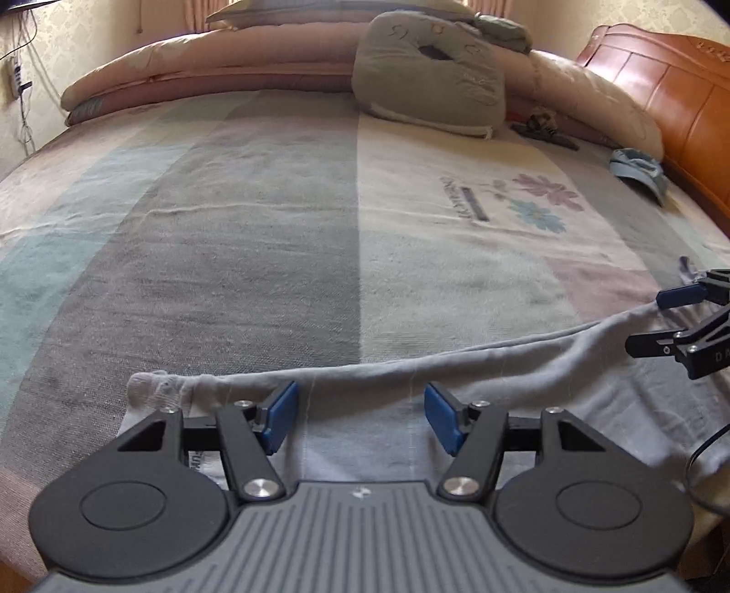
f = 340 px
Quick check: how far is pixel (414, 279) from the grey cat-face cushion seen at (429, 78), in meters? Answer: roughly 0.480 m
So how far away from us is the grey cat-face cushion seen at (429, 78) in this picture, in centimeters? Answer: The camera is 50.0 cm from the grey cat-face cushion seen at (429, 78).
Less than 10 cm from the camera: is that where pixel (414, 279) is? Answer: no
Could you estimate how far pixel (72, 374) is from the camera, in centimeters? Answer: Approximately 15.5 cm.
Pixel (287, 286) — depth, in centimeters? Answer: Somewhere near 22.1 cm.
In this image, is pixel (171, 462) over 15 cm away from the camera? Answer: no
